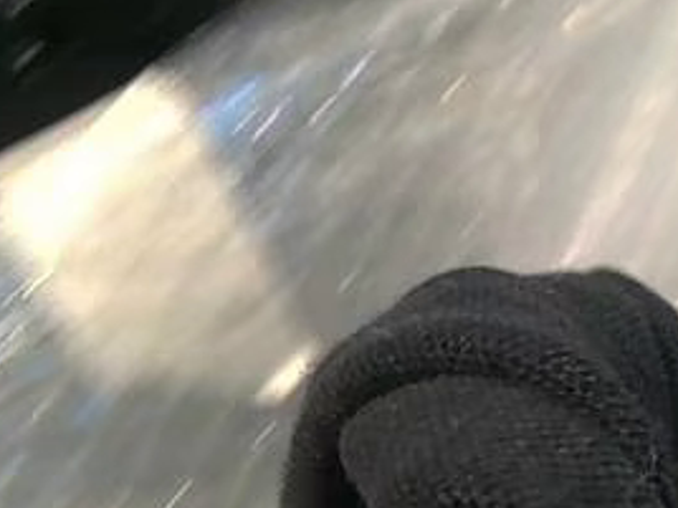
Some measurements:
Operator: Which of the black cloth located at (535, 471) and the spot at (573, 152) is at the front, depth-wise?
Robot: the black cloth located at (535, 471)
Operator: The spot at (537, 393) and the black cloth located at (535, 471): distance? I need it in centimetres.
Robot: about 0.8 centimetres
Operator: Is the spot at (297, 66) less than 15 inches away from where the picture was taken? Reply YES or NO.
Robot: YES
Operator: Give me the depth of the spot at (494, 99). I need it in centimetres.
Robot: about 19.0 centimetres
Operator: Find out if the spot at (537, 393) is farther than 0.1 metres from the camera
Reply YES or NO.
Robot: NO
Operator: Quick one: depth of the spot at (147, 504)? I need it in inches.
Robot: about 6.5 inches
